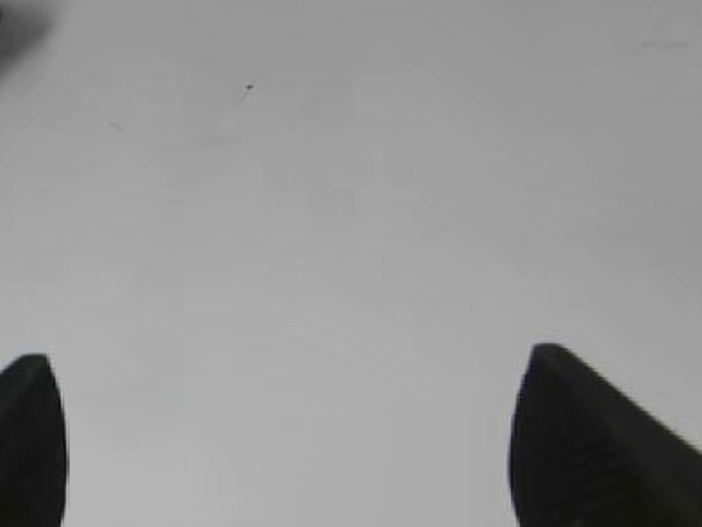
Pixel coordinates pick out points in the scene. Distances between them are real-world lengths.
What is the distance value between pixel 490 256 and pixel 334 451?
12.2 centimetres

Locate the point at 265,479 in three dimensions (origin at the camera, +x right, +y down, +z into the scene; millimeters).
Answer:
(-34, 85, 347)

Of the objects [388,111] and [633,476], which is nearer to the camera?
[633,476]

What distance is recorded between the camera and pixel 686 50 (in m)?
0.500

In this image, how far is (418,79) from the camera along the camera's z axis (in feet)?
1.594

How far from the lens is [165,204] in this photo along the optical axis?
1.409 feet

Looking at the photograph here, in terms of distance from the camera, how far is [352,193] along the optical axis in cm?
43.6

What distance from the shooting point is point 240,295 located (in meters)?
0.398

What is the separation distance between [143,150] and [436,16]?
193mm

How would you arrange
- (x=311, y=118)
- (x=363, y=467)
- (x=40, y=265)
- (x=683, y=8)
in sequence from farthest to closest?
(x=683, y=8) > (x=311, y=118) > (x=40, y=265) > (x=363, y=467)

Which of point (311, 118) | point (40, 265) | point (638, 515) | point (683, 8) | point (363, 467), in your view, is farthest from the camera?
point (683, 8)

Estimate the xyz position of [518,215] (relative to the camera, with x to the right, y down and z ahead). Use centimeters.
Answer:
(8.1, -2.3, 42.8)

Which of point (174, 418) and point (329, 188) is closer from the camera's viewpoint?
point (174, 418)

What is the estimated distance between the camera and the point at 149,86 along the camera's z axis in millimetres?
480

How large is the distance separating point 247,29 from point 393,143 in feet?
0.409

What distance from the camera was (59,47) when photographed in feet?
1.637

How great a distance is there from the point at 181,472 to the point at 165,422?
23 mm

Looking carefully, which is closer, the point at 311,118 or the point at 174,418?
the point at 174,418

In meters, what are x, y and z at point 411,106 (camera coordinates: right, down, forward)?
(0.033, -0.085, 0.473)

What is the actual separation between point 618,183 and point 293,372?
0.191 m

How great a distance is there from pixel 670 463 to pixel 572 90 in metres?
0.415

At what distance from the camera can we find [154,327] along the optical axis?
38.7 cm

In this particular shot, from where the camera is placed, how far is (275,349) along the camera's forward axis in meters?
0.382
